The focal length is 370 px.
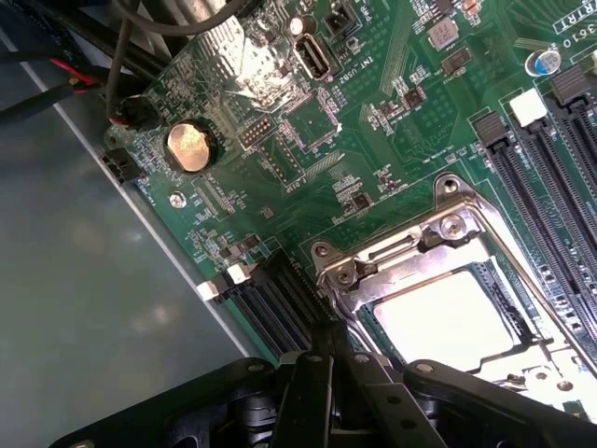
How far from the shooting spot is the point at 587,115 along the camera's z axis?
0.339 ft

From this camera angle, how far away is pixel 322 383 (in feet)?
0.31

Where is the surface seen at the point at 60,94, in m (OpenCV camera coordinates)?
(-0.086, -0.048, 0.132)

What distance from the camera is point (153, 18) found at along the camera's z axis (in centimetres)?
15.5

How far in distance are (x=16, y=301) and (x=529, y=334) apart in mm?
178

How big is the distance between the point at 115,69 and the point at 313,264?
10.3 cm

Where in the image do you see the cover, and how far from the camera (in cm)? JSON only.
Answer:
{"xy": [423, 246], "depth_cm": 13.5}

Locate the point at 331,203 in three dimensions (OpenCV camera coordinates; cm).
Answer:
(1.3, -1.0, 14.5)

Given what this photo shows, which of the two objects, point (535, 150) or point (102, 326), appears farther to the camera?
point (102, 326)

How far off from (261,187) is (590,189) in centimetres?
11.4

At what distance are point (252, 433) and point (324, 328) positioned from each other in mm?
50

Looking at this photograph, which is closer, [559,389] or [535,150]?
[535,150]

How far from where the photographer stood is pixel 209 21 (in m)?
0.10

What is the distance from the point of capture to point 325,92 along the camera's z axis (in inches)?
5.08

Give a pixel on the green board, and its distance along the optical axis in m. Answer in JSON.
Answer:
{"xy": [374, 111], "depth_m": 0.126}

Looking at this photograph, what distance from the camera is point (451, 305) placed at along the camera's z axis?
0.449 feet

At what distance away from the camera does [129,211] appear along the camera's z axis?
167mm

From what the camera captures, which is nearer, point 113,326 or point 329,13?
point 329,13

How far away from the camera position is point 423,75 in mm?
117
